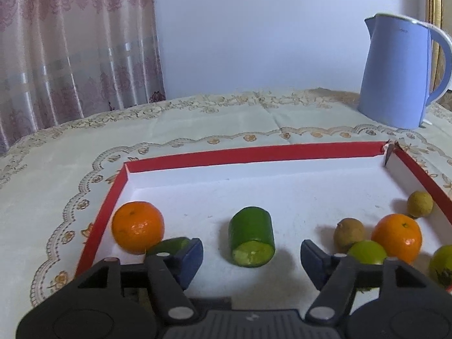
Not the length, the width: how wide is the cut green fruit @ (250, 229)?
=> 0.030 m
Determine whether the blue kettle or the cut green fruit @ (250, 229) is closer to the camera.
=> the cut green fruit
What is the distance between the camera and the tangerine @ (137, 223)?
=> 0.165 m
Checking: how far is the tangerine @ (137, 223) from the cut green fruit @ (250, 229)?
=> 0.085 m
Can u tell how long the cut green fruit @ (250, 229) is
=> 0.043 m
